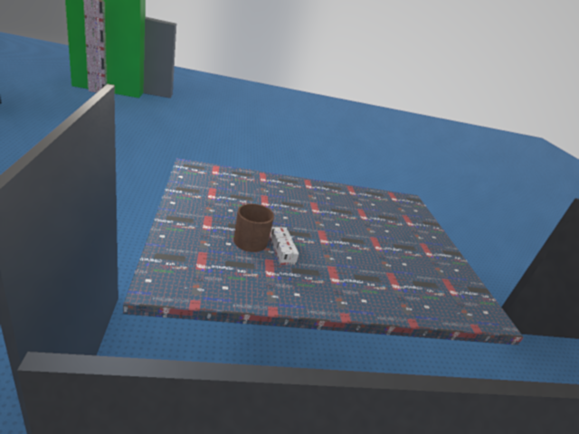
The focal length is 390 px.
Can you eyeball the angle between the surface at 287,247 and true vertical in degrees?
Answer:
89
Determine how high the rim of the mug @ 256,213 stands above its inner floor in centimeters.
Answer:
8
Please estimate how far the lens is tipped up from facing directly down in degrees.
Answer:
59
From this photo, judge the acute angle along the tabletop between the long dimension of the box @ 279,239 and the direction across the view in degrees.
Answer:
74
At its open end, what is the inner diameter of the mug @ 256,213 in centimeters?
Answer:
8
